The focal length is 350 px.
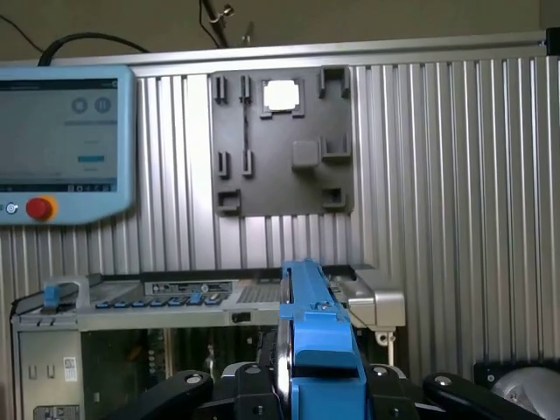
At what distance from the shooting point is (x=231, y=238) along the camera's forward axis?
0.520 m

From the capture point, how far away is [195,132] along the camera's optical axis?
51.9 cm

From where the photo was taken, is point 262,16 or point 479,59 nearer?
point 479,59

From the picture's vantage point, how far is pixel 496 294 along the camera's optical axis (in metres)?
0.513

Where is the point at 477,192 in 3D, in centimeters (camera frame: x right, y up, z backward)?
(29.5, 3.1, -51.0)

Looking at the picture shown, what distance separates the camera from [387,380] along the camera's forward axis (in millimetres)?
95

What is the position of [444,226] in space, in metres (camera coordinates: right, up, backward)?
(0.248, -0.018, -0.513)

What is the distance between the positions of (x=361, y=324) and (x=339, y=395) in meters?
0.284

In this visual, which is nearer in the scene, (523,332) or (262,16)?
(523,332)

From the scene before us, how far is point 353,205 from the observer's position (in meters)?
0.513

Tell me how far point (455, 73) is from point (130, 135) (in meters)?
0.485

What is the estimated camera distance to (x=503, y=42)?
505mm

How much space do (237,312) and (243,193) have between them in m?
0.209

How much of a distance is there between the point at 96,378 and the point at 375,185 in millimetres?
440

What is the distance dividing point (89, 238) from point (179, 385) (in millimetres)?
510

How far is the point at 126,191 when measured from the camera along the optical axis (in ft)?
1.590

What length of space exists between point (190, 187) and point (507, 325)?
523 mm

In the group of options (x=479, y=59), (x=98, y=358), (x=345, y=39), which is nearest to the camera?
(x=98, y=358)

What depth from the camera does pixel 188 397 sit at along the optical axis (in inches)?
3.49

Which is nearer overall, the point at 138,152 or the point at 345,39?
the point at 138,152

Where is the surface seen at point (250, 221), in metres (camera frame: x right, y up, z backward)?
(-0.043, -0.012, -0.520)

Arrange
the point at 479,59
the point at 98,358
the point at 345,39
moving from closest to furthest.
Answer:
1. the point at 98,358
2. the point at 479,59
3. the point at 345,39

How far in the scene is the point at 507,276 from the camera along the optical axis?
0.511 meters
